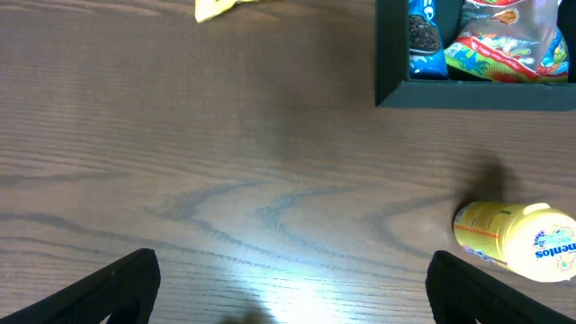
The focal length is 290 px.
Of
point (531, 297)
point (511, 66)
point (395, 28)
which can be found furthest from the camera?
point (531, 297)

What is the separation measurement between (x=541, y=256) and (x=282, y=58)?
286mm

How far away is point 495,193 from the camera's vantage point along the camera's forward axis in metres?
0.30

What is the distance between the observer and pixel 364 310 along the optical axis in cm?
29.8

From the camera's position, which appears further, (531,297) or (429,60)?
(531,297)

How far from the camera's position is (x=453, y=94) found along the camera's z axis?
0.875 ft

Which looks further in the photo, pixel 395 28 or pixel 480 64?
pixel 480 64

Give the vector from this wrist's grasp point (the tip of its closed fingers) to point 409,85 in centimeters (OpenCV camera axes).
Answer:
(10.1, -9.9, 14.9)

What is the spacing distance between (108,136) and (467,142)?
15.24 inches

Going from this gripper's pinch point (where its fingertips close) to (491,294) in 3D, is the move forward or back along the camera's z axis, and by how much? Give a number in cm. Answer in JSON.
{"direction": "back", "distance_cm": 3.0}

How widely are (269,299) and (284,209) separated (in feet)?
0.31

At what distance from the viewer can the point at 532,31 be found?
0.27 meters

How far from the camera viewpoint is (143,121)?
0.32 metres

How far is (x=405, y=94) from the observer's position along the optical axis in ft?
0.88

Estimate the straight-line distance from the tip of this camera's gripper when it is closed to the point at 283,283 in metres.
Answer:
0.23

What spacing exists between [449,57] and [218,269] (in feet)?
1.04

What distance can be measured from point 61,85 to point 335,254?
0.35 m

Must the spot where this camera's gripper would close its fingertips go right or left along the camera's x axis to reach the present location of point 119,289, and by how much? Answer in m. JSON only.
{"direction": "left", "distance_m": 0.044}

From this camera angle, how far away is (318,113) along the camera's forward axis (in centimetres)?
31.4

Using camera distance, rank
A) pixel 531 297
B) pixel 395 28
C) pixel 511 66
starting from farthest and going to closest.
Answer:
pixel 531 297
pixel 511 66
pixel 395 28

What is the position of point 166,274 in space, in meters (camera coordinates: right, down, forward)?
(-0.129, 0.117, 0.304)

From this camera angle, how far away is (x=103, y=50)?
32.4 cm

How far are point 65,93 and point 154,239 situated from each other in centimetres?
19.2

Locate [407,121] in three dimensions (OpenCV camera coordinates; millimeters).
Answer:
(125, -44, 312)

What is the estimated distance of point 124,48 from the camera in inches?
12.77

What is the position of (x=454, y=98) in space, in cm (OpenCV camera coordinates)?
(15.7, -6.1, 27.8)
